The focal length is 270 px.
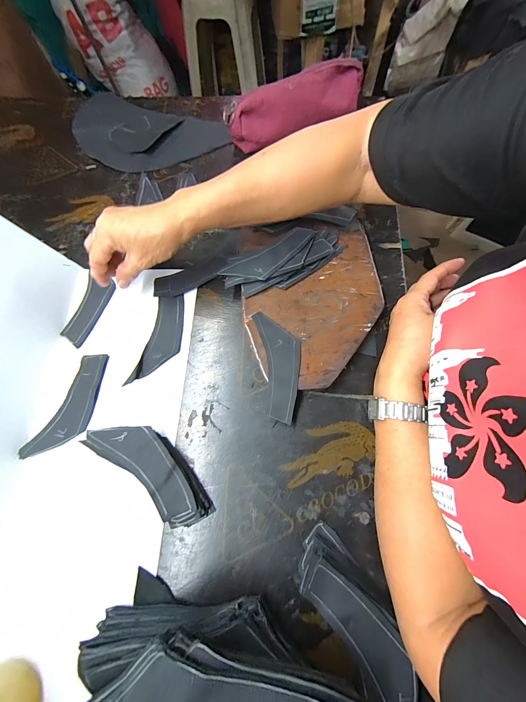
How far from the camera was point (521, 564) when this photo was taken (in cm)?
14.9

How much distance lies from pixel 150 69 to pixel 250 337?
5.662ft

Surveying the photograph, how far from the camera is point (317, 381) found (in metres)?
0.312

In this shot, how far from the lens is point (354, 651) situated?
0.763 ft

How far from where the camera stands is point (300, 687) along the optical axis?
185 mm

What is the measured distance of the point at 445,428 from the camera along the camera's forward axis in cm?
21.2

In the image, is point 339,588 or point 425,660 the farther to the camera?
point 339,588

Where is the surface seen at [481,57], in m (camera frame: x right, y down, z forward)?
(0.860, -1.155, 1.077)

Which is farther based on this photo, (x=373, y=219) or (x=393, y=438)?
(x=373, y=219)

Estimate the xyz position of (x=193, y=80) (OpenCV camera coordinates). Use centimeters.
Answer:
(-32.6, -126.5, 128.1)

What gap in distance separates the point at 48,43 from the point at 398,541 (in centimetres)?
217.5

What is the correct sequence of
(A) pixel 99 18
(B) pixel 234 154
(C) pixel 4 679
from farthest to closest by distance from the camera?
(A) pixel 99 18
(B) pixel 234 154
(C) pixel 4 679

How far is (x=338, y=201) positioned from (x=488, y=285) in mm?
181

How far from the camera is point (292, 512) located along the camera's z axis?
28.6 cm

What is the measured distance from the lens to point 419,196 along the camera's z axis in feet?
0.815

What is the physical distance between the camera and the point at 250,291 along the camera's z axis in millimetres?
349

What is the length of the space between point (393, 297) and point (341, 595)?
32.8cm

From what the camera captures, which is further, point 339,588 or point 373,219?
point 373,219

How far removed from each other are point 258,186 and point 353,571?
0.391 meters

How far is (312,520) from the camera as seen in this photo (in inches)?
11.12

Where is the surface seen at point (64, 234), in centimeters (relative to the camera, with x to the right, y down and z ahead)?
(-30.7, -18.1, 42.4)

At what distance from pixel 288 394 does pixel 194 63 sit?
5.317 ft

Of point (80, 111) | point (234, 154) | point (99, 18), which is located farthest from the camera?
point (99, 18)
